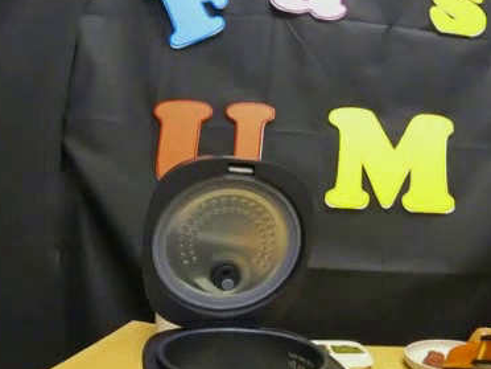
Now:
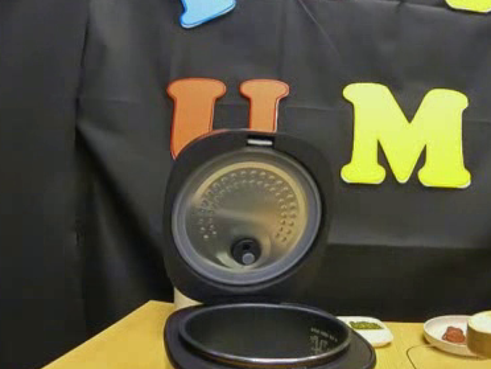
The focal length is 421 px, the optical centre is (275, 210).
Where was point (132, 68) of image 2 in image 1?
[120, 87]
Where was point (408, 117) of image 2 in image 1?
[393, 142]
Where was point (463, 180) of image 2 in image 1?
[447, 206]
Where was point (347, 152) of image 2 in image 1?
[332, 177]
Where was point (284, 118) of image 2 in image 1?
[269, 141]
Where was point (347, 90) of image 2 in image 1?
[333, 114]
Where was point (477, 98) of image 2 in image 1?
[462, 123]
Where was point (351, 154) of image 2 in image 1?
[336, 178]
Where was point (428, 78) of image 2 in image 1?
[414, 103]
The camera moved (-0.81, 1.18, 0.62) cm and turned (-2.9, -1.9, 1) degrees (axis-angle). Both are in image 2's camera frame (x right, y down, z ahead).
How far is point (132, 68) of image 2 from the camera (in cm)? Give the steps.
Same point in image 1: (120, 87)
Lens distortion: too large to triangulate
Depth ≈ 103.8 cm
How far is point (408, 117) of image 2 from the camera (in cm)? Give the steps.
Same point in image 1: (393, 142)
Lens distortion: too large to triangulate
Depth ≈ 104.9 cm
